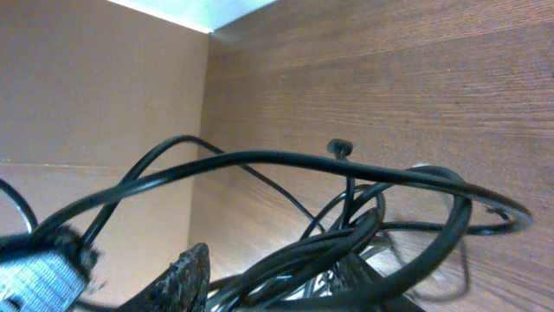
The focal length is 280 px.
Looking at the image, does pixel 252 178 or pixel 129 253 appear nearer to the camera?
pixel 252 178

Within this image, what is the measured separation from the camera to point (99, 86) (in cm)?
69.1

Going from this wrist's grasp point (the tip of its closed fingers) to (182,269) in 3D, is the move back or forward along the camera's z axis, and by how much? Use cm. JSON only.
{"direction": "back", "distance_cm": 2.2}

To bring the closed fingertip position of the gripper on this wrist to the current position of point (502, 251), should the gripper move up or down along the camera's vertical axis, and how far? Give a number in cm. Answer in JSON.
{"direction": "down", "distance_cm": 6.0}

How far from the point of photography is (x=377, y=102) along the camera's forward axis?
1.291 feet

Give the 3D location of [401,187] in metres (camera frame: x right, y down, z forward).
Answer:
(0.162, 0.041, 0.359)

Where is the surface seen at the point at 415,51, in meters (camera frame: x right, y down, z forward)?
(0.179, -0.132, 0.356)

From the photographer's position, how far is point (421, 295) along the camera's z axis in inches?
13.00

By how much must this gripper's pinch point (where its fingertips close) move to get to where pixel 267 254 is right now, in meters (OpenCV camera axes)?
(-0.015, 0.167, 0.479)

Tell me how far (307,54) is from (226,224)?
1.451 feet

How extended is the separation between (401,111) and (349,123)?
3.23 inches

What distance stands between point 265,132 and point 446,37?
36.1 cm

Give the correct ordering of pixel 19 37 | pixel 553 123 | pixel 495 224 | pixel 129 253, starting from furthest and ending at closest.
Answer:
pixel 129 253 > pixel 19 37 > pixel 495 224 > pixel 553 123

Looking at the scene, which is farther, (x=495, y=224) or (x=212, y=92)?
(x=212, y=92)

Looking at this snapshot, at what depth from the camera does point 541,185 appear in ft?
0.839

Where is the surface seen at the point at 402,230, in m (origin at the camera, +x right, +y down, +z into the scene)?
(0.161, 0.094, 0.353)

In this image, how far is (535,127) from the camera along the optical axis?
0.261 m

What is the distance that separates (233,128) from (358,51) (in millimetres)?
374

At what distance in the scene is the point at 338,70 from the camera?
452mm

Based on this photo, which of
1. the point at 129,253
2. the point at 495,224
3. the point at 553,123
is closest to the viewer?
the point at 553,123

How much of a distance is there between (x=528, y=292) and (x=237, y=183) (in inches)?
20.82

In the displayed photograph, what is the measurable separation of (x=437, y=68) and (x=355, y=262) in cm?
33.5

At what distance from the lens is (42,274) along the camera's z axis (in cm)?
7.6

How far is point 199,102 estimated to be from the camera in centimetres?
85.8

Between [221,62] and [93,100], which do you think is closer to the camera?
[93,100]

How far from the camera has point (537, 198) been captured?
25.7 cm

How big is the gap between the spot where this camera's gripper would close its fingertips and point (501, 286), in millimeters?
301
